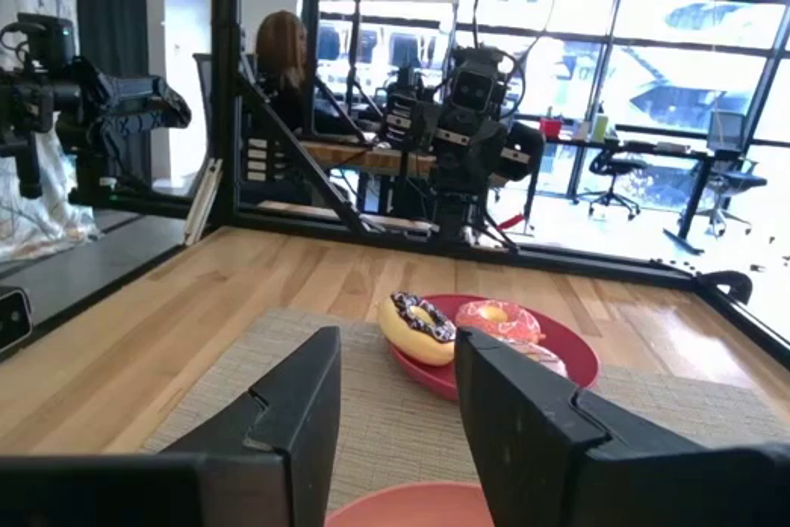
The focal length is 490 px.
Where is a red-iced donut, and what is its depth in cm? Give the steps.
Pixel: (495, 317)
Edge pixels: (462, 306), (541, 333)
Apparent span = sqrt((541 - 462)**2 + (333 - 306)**2) = 83 px
Actual span ~ 8.0 cm
Distance = focal length * actual span / apparent span = 490 * 8.0 / 83 = 47.2 cm
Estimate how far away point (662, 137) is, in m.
3.606
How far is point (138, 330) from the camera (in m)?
0.466
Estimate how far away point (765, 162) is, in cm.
349.1
